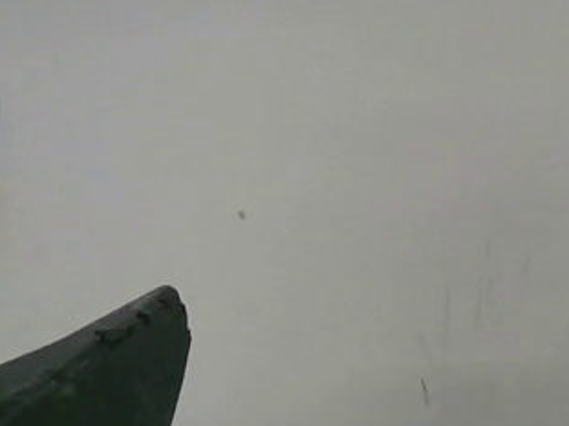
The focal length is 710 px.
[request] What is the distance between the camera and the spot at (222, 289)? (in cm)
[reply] 37.2 centimeters
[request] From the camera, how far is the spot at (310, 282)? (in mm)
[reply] 357 millimeters
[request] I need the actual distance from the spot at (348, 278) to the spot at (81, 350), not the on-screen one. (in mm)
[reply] 248 millimeters
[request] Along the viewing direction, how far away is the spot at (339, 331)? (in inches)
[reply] 13.4 inches
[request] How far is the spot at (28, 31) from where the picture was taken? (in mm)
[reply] 508 millimeters
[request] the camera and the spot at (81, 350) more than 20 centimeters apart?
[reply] no
